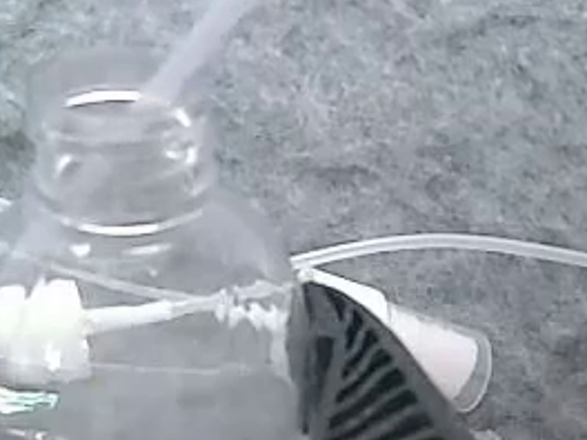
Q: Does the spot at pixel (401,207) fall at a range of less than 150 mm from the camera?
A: no
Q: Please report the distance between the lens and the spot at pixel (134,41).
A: about 24.4 cm
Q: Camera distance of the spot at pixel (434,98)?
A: about 26.7 cm
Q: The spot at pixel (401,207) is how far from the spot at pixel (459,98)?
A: about 3.9 cm
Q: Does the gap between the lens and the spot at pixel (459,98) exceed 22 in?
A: no
